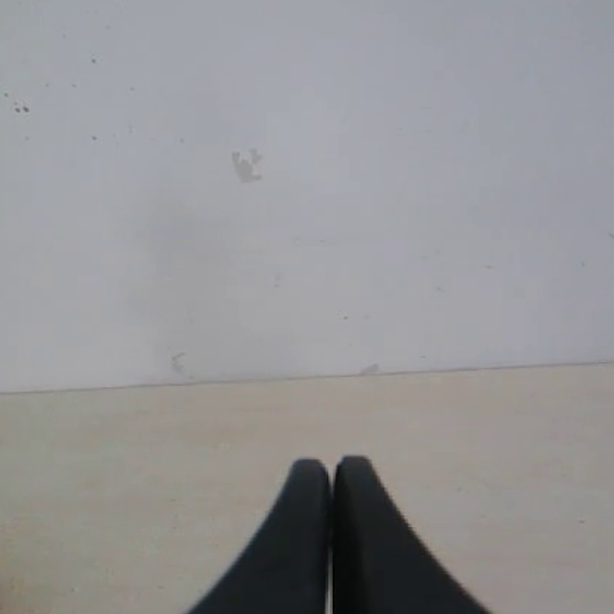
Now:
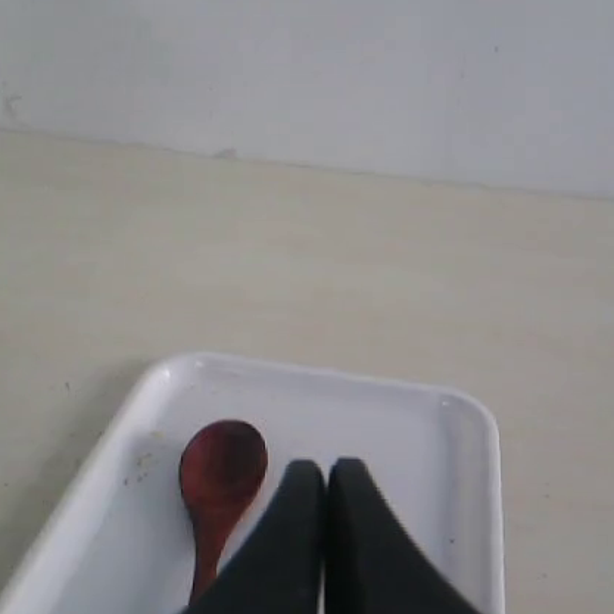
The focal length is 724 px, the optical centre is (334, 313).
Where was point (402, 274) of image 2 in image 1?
[570, 493]
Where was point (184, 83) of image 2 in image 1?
[322, 320]
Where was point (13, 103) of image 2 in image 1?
[179, 361]
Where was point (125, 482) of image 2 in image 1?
out of view
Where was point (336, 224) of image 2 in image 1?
[490, 438]
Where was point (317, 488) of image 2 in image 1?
on the gripper
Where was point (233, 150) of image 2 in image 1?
[375, 369]
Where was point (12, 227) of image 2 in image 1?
[196, 494]
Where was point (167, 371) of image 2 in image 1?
out of view
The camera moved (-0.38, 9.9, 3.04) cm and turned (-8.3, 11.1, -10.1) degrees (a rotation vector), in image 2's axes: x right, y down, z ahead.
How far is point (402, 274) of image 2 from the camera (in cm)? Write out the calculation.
In image 1: (570, 493)
Lens distortion: small
With the camera's turn undone = (570, 493) rotated by (8.3, -11.1, 10.1) degrees = (395, 404)
Disparity in y = 404 - 274 = 130 px
Pixels from centre = 404 - 313 = 91 px
Depth = (focal length × move down - pixels from centre × move ahead) / disparity = (724 × 9.9 - 91 × 3.04) / 130 = (7167.6 - 276.64) / 130 = 6890.96 / 130 = 53.0 cm
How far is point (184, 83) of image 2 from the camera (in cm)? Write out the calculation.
In image 1: (322, 320)
Lens distortion: small
With the camera's turn undone = (322, 320) rotated by (8.3, -11.1, 10.1) degrees = (188, 199)
Disparity in y = 199 - 83 = 116 px
Pixels from centre = 199 - 313 = -114 px
Depth = (focal length × move down - pixels from centre × move ahead) / disparity = (724 × 9.9 - (-114) × 3.04) / 116 = (7167.6 - (-346.56)) / 116 = 7514.16 / 116 = 64.8 cm
